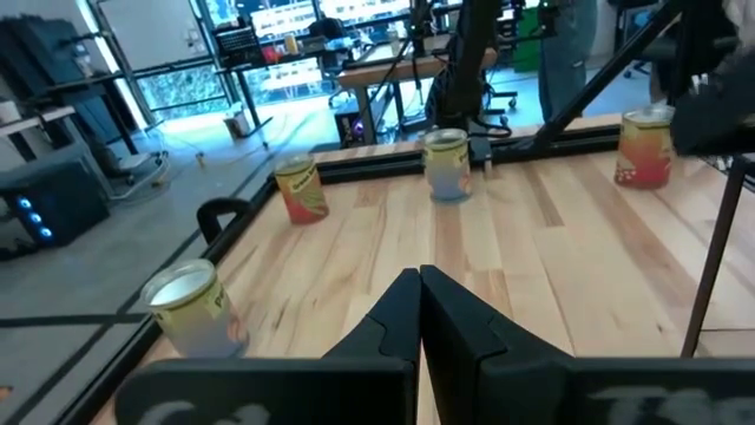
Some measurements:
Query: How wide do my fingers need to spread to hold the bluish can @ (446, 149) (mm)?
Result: 66mm
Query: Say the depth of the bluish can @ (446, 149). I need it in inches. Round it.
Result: 22in
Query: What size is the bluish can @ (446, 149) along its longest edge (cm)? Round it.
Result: 11cm
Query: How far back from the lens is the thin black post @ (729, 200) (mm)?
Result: 222mm
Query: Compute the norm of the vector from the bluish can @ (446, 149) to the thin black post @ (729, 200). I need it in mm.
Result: 356mm
